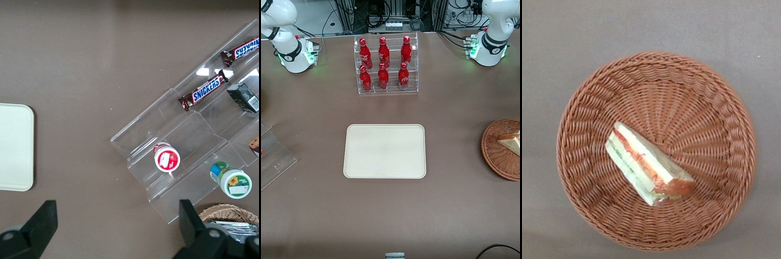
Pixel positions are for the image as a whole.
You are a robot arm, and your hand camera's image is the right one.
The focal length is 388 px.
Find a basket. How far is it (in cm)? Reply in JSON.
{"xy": [707, 93], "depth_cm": 57.3}
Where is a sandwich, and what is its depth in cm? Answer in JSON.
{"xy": [647, 165], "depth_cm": 52.2}
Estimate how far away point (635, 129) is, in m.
0.593
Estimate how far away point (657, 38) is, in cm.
58.8
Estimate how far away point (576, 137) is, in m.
0.585
